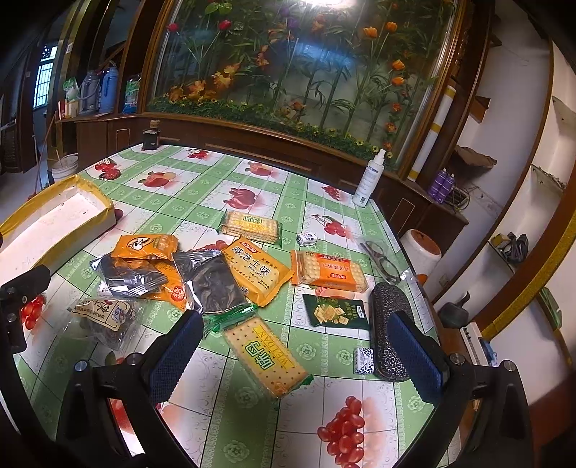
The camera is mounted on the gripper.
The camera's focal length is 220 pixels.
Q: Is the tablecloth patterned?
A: Yes
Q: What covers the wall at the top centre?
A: A glass panel with a floral design
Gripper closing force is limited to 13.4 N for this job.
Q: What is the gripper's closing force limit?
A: 13.4 N
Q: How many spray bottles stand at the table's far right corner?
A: One
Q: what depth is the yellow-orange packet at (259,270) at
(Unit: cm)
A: roughly 28.2 cm
